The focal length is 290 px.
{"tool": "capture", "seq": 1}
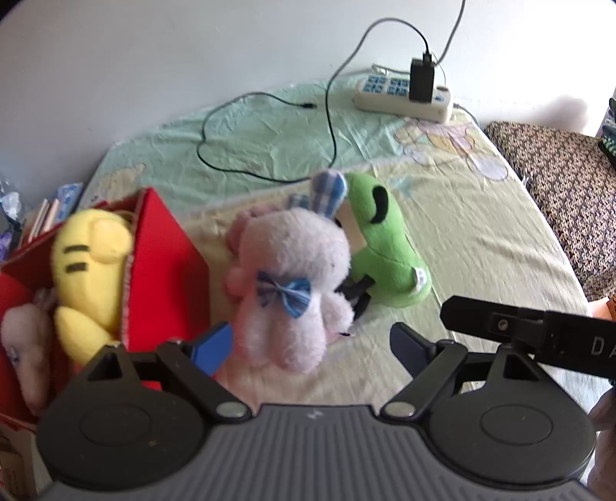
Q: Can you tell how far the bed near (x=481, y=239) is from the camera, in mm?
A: Approx. 284 mm.
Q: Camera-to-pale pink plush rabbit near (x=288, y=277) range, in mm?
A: Approx. 189 mm.
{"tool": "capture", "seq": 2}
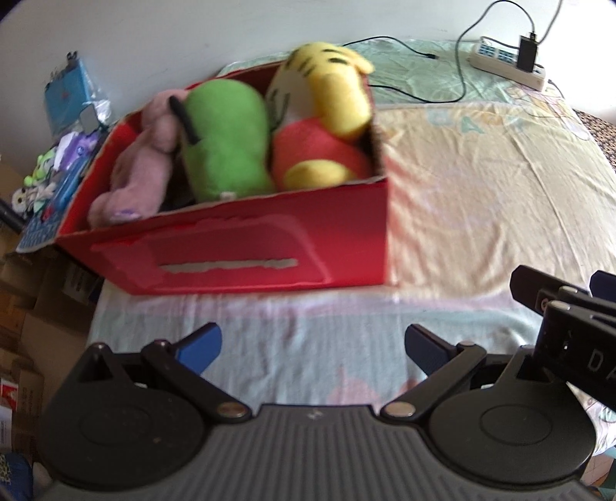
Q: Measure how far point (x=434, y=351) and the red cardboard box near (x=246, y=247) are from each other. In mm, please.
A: Approx. 138 mm.
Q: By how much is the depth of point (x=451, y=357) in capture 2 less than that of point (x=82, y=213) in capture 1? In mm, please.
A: 57 mm.
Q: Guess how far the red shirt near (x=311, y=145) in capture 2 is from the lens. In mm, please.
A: Approx. 184 mm.
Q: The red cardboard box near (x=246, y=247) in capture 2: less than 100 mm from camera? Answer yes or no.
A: No.
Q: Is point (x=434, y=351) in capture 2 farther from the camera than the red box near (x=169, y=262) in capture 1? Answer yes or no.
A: No.
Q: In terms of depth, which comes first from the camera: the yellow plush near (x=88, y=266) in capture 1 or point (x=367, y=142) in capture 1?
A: The yellow plush near (x=88, y=266) in capture 1.
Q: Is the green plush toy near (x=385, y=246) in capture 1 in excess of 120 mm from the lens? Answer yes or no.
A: Yes.
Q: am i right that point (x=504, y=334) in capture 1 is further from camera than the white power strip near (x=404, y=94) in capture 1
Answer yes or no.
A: No.
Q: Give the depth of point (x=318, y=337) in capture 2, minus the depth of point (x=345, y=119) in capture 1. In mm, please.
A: -187 mm.
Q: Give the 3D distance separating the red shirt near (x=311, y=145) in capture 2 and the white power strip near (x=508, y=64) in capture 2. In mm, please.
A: Approx. 503 mm.
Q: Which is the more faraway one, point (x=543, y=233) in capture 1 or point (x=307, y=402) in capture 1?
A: Point (x=543, y=233) in capture 1.
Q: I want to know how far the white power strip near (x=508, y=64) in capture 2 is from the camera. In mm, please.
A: Approx. 363 mm.
